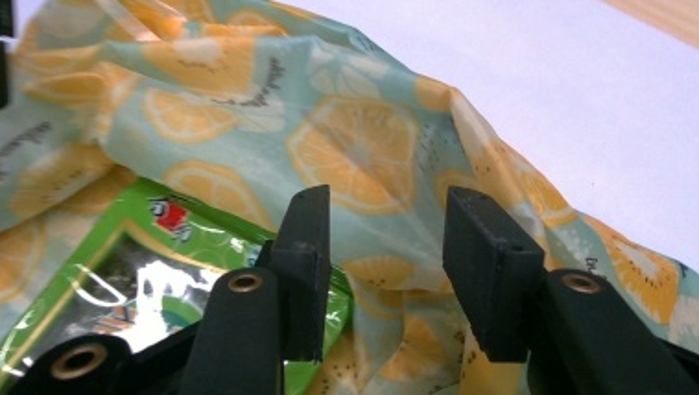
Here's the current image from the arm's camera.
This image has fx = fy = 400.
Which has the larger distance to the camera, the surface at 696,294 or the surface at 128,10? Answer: the surface at 128,10
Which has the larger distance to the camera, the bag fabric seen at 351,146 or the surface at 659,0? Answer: the surface at 659,0
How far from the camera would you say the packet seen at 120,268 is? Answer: 15.6 centimeters
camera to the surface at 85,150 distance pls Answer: 16.3 centimeters
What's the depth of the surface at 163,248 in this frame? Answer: 15.8 centimeters
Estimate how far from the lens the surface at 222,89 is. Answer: 15.3 centimeters
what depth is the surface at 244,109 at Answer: 15.1 centimeters
